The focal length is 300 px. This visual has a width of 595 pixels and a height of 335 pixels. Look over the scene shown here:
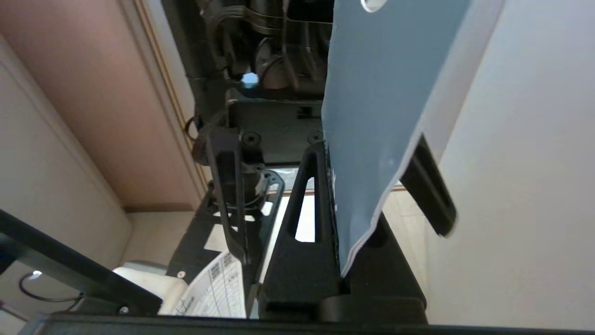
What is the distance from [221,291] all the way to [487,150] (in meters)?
0.656

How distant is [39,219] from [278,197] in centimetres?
78.8

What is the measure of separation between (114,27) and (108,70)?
0.427 ft

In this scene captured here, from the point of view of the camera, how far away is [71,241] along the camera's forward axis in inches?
38.39

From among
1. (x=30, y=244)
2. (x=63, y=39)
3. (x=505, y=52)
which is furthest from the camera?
(x=63, y=39)

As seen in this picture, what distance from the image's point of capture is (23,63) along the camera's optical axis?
0.864 metres

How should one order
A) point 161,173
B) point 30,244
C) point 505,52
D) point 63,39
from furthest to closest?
point 161,173 > point 63,39 > point 505,52 > point 30,244

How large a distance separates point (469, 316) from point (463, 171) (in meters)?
0.366

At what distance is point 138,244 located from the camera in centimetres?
118.3

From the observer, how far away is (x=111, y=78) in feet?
2.859

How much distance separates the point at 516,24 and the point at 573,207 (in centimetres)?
43.5

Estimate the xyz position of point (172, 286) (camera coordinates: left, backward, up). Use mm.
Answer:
(100, -239, -94)

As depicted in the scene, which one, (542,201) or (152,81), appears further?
(152,81)

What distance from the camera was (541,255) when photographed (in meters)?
0.440

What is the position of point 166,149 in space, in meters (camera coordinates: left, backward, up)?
(0.454, -1.041, 0.067)

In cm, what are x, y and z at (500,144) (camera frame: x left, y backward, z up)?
(-42.5, -62.4, 5.2)

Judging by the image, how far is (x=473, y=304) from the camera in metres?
0.638

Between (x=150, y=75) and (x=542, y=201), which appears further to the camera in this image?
(x=150, y=75)

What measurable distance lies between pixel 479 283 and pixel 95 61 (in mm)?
1114

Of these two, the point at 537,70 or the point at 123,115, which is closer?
the point at 537,70

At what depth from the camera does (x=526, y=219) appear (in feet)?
1.608

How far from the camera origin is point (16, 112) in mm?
845

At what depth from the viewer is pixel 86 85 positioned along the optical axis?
34.89 inches
